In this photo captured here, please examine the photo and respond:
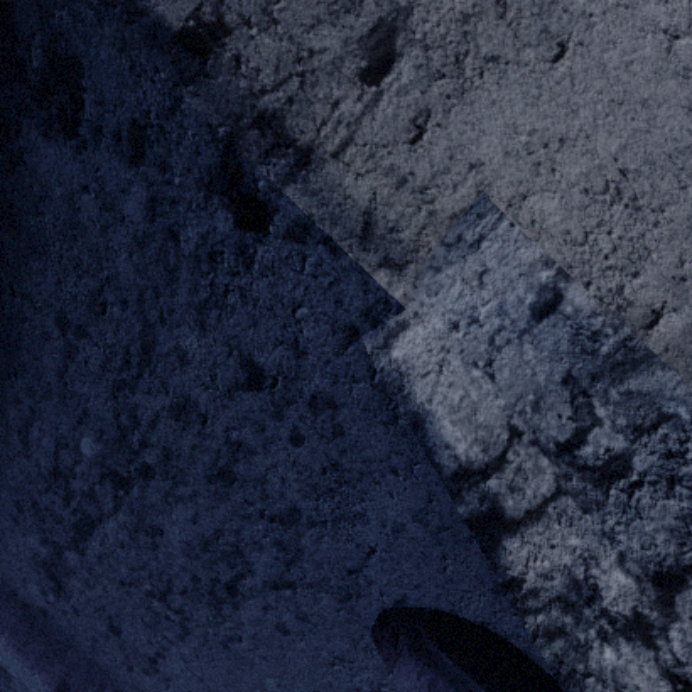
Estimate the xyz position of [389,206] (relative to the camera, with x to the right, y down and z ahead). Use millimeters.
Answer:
(160, -486, 1974)

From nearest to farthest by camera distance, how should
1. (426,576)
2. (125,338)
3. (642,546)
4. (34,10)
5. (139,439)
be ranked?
1. (642,546)
2. (34,10)
3. (426,576)
4. (125,338)
5. (139,439)

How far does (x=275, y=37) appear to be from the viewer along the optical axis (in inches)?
79.4

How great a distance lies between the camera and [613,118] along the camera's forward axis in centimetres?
196

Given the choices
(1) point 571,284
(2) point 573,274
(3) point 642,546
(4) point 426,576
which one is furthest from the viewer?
(4) point 426,576

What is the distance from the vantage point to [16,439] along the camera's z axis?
387 cm

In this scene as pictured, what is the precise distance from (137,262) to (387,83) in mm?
1303

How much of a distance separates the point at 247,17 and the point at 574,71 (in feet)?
3.82

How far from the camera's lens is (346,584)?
287 cm

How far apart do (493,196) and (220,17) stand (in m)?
1.13

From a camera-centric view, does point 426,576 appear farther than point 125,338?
No

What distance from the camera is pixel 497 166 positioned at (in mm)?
1966

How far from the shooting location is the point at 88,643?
5.29 metres

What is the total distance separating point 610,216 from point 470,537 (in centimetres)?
142

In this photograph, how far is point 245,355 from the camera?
2.44m

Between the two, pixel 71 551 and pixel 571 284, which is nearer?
pixel 571 284

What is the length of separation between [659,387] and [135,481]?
3071mm

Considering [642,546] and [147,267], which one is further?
[147,267]

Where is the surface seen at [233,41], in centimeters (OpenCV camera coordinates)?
(-38, -104, 202)

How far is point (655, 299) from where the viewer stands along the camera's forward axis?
75.7 inches

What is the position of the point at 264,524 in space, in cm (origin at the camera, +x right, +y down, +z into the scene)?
(-45, 100, 297)

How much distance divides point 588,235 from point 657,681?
144cm

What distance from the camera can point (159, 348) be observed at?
8.86 ft
